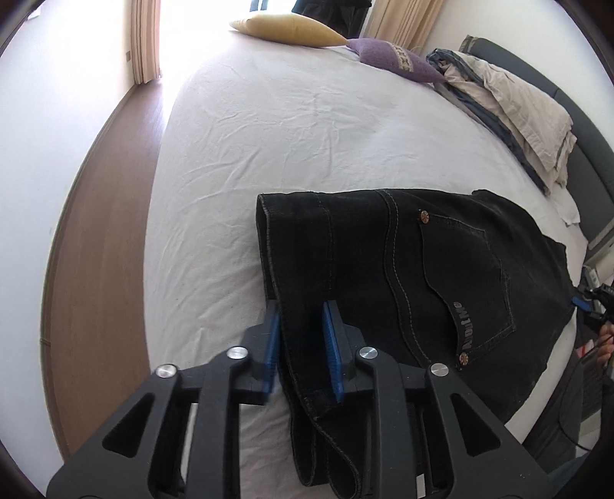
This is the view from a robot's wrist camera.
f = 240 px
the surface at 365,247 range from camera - 14.5 cm
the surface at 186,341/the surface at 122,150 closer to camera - the surface at 186,341
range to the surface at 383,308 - 13.6 cm
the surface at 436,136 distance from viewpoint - 44.6 cm
